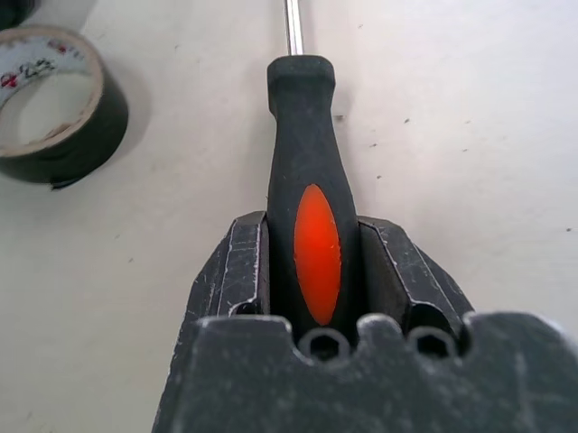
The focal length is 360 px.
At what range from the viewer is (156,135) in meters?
0.124

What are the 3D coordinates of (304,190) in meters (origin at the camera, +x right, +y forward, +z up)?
(0.005, 0.087, 0.006)

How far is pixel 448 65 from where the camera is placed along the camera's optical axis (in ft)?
0.426

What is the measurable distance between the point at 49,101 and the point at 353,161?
0.110 meters

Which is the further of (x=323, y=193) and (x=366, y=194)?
(x=366, y=194)

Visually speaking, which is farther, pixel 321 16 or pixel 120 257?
pixel 321 16

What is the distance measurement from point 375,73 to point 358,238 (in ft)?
0.237

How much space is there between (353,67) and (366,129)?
0.027 meters

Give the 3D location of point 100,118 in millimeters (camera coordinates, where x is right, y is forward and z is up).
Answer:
(-58, 111, 30)

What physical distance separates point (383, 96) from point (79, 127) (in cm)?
9.9

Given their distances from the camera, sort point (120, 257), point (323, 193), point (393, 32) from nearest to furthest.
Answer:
point (323, 193) < point (120, 257) < point (393, 32)

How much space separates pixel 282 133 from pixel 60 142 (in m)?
0.065

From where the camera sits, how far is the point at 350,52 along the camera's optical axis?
0.432 ft

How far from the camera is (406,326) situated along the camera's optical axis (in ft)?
0.199

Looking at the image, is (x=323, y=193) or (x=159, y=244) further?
(x=159, y=244)

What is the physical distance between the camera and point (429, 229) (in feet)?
0.352

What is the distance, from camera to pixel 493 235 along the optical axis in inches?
4.17

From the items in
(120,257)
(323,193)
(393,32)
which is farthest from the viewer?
(393,32)

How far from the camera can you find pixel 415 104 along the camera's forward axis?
0.124 metres

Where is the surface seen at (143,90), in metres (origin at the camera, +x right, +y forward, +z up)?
(-0.052, 0.131, 0.045)

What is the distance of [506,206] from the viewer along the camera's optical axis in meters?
0.110

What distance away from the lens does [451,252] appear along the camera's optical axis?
105mm

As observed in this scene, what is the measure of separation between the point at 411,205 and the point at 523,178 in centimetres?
3.8
